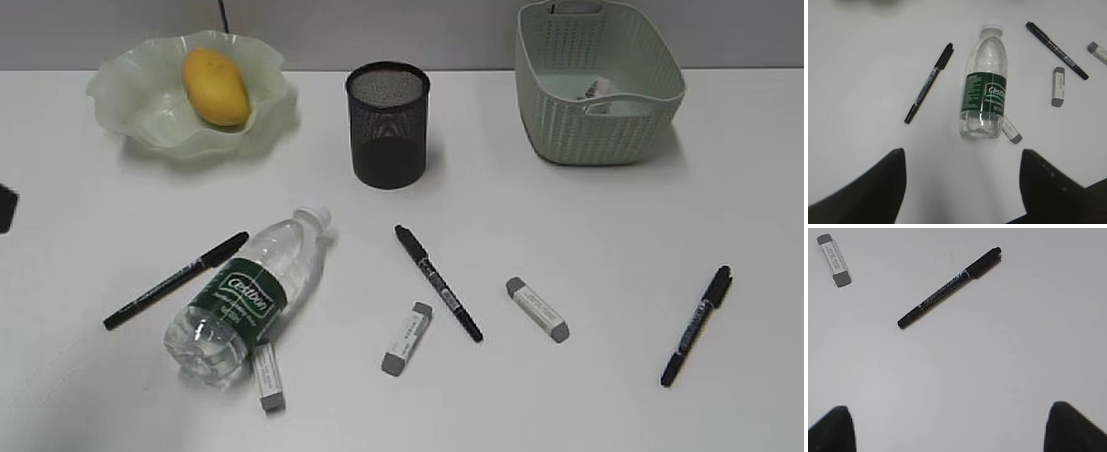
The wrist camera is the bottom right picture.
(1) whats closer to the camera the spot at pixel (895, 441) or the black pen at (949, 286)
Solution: spot at pixel (895, 441)
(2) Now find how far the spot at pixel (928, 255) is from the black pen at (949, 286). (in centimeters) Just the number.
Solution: 5.2
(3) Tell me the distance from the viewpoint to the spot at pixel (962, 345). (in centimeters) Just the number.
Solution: 37.1
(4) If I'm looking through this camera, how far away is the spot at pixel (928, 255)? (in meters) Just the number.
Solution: 0.425
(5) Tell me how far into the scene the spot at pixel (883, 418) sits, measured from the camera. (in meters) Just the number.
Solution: 0.337
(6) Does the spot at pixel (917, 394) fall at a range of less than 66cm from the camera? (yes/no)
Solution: yes
